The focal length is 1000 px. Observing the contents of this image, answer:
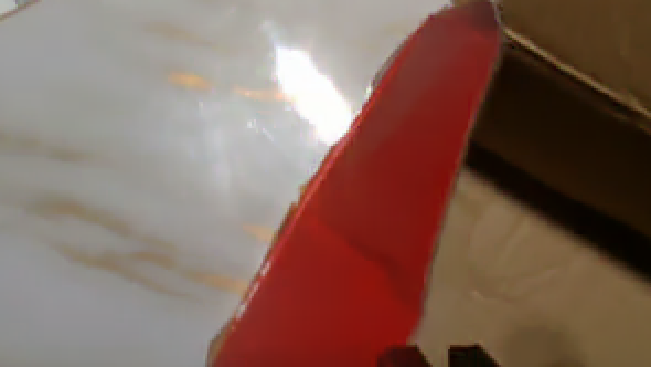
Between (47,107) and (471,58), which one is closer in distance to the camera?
(471,58)

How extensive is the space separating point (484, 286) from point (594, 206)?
0.175ft

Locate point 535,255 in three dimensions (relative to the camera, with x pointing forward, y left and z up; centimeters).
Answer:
(40.8, -8.4, -2.9)

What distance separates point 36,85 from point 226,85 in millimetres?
79

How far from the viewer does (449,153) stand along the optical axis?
8.85 inches

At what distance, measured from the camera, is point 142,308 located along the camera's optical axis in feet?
1.330

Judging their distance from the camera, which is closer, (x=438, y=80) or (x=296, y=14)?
(x=438, y=80)

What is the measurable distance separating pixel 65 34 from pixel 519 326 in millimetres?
221

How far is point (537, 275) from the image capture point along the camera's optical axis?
1.337ft

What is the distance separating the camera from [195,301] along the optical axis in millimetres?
407

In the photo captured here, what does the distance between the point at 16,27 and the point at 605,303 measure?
0.872 ft

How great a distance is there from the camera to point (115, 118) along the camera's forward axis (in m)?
0.409

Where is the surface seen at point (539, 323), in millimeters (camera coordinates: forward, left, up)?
(405, -85, -55)

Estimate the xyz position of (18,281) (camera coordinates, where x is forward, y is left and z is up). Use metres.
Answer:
(0.403, 0.125, -0.040)

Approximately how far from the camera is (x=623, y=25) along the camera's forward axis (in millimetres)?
259

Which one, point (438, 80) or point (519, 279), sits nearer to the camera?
point (438, 80)

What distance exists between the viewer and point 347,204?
0.254 metres

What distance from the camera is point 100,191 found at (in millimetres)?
407

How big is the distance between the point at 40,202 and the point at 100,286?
0.139 feet

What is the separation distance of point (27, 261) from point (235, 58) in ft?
0.392

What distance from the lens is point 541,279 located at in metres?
0.407
